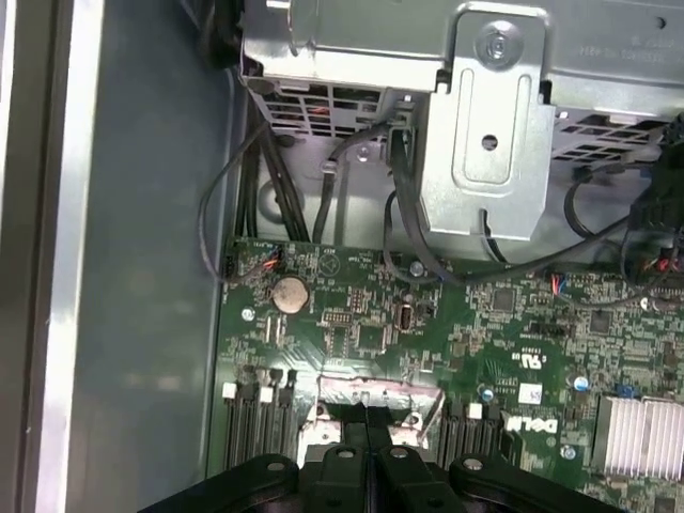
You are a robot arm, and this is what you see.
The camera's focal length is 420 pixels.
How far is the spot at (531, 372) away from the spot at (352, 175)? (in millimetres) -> ~159mm.
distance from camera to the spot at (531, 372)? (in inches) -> ~9.8in.
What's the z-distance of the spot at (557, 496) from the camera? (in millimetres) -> ~91mm.
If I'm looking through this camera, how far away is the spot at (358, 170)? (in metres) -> ~0.258m.
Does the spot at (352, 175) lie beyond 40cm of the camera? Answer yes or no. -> No.
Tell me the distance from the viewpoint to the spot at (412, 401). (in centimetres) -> ~24.9cm.
